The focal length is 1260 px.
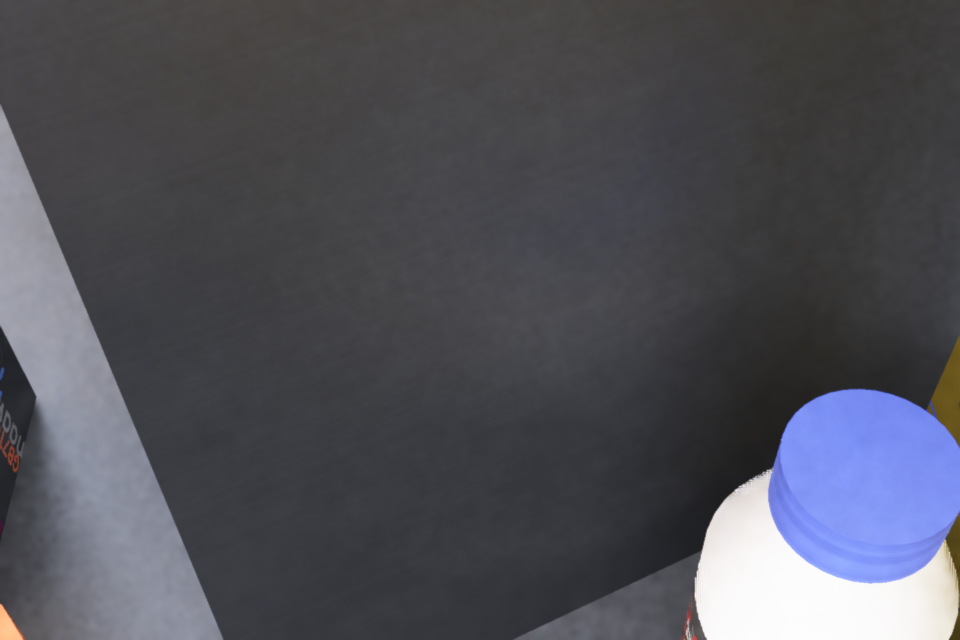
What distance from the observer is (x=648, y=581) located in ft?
1.070

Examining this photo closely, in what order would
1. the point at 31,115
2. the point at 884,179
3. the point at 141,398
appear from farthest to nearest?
the point at 884,179
the point at 141,398
the point at 31,115

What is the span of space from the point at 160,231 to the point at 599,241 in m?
0.078

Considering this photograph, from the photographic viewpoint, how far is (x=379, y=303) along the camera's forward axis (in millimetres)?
198

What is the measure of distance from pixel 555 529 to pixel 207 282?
13.0 centimetres

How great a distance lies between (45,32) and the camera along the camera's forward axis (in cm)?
13.9

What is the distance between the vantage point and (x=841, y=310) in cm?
27.1

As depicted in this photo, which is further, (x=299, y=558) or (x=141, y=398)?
(x=299, y=558)

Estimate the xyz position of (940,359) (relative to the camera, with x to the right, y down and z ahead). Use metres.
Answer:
(0.115, 0.010, 0.313)

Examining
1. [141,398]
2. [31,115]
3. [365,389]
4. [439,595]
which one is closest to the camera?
[31,115]

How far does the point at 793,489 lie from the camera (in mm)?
203

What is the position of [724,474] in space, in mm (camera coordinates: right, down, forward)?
(59, 37, 304)

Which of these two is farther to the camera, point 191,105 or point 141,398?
point 141,398

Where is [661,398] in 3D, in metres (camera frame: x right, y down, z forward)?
(0.038, 0.016, 0.262)

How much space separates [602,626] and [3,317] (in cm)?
20.6

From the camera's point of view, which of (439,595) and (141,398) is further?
(439,595)

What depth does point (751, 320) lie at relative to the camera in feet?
0.840

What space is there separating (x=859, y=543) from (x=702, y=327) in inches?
2.50

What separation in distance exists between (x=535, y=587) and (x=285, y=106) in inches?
6.73

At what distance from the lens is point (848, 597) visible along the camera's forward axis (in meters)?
0.210

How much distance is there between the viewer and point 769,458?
30.9cm

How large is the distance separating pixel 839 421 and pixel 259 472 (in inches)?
3.89

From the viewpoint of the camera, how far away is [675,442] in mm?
280
